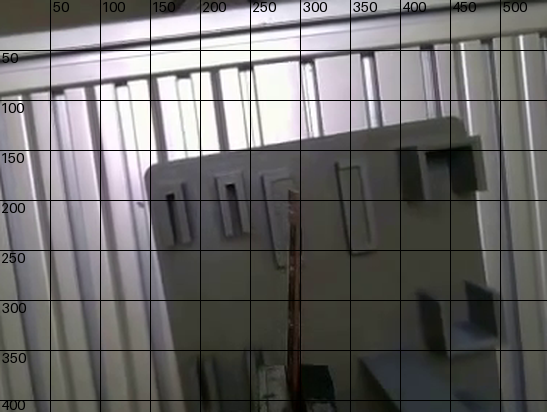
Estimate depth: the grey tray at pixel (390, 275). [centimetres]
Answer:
37.4 centimetres, roughly.
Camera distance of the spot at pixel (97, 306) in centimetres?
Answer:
Somewhere near 36.4 centimetres.
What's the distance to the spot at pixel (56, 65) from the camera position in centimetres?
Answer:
35.4 centimetres or so.
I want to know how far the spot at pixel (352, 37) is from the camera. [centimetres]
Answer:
The depth is 37.1 centimetres.
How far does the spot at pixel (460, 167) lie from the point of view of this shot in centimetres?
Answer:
About 35.8 centimetres.
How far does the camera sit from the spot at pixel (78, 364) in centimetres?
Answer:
Around 36.5 centimetres.
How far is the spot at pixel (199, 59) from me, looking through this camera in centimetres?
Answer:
The spot at pixel (199, 59) sits about 36.2 centimetres away.
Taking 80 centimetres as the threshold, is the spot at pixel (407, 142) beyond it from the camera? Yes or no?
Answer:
no
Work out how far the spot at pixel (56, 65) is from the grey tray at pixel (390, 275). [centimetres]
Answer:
It's about 25.0 centimetres.
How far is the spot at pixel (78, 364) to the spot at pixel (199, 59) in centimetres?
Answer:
Around 21.0 centimetres, point to point.
